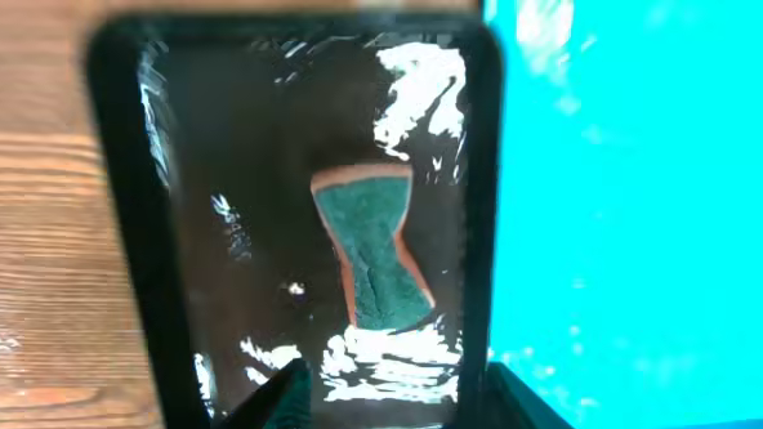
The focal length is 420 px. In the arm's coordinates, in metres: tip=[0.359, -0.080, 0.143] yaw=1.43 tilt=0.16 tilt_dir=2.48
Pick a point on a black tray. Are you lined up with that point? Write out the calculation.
Black tray: pixel (154, 258)
Spot straight below the gripper: (375, 218)
Error right in the picture ~ -0.125 m
Error up in the picture ~ -0.027 m
Picture right, in the arm's axes = (cos(yaw), sin(yaw)) = (cos(1.43), sin(1.43)) = (0.140, 0.990)
Picture up, in the arm's axes = (-sin(yaw), cos(yaw)) = (-0.990, 0.140)
Move = error right * picture right + error up * picture up = -0.125 * (0.140, 0.990) + (-0.027) * (-0.990, 0.140) = (0.009, -0.128) m
Target = tip + move = (0.359, -0.080) + (0.009, -0.128) = (0.368, -0.208) m
Distance to move = sqrt(0.009**2 + (-0.128)**2) = 0.128 m
Lined up (within 0.02 m)? 0.128 >= 0.02, so no
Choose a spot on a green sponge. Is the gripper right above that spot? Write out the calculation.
Green sponge: pixel (374, 251)
Spot straight below the gripper: (375, 218)
Error right in the picture ~ 0.000 m
Error up in the picture ~ -0.019 m
Picture right, in the arm's axes = (cos(yaw), sin(yaw)) = (cos(1.43), sin(1.43)) = (0.140, 0.990)
Picture up, in the arm's axes = (-sin(yaw), cos(yaw)) = (-0.990, 0.140)
Move = error right * picture right + error up * picture up = 0.000 * (0.140, 0.990) + (-0.019) * (-0.990, 0.140) = (0.019, -0.003) m
Target = tip + move = (0.359, -0.080) + (0.019, -0.003) = (0.378, -0.083) m
Distance to move = sqrt(0.019**2 + (-0.003)**2) = 0.019 m
Lined up (within 0.02 m)? 0.019 < 0.02, so yes
